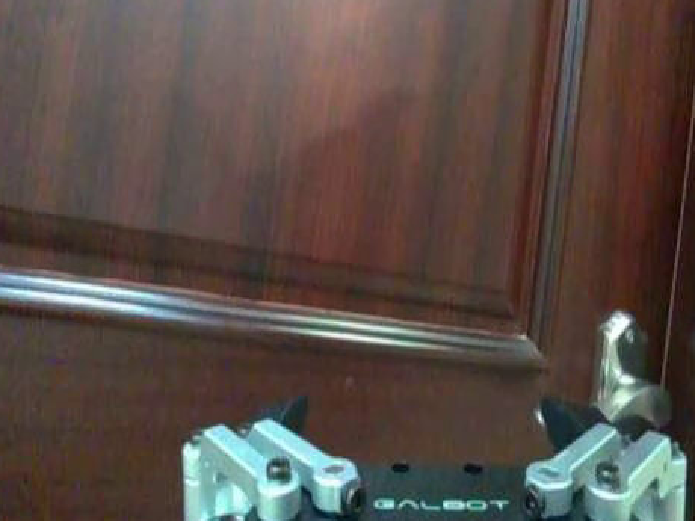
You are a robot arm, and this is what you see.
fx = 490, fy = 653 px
Guess how far the door handle at (624, 376) is from the lens.

About 378 mm.

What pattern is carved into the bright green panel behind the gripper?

The panel behind the gripper is not bright green but dark reddish-brown, and it has a plain recessed section bordered by moulding.

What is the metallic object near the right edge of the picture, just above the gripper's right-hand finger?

A door handle

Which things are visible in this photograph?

A wooden door, a metal handle and a robotic gripper

Where along the depth axis is the spot at (532, 394), counting from the camera?

About 380 mm.

